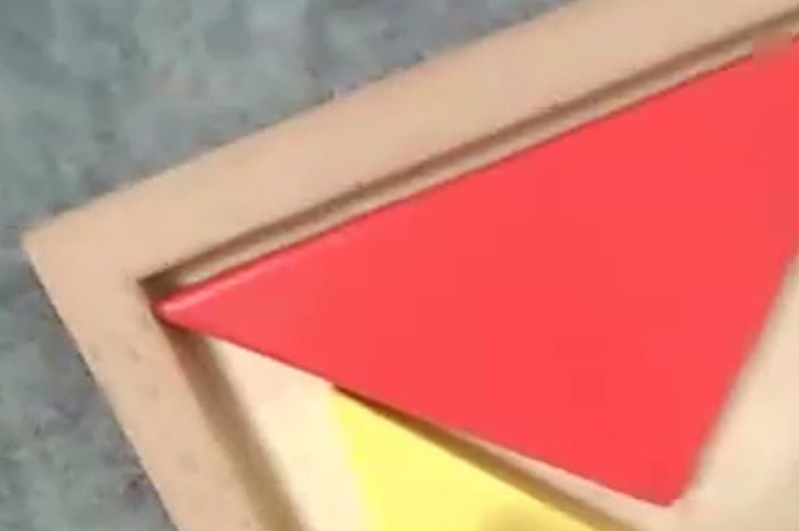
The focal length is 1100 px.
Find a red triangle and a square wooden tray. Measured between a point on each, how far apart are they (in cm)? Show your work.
Red triangle: pixel (580, 276), depth ~ 13.8 cm
Square wooden tray: pixel (191, 459), depth ~ 13.4 cm
Difference across the image ~ 5.3 cm
Depth difference = 13.8 - 13.4 = 0.4 cm
Straight-line distance = sqrt(difference across the image**2 + depth difference**2) = sqrt(5.3**2 + 0.4**2) = 5.3 cm
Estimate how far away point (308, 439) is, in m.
0.144
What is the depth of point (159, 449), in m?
0.133
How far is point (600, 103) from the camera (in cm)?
13.3
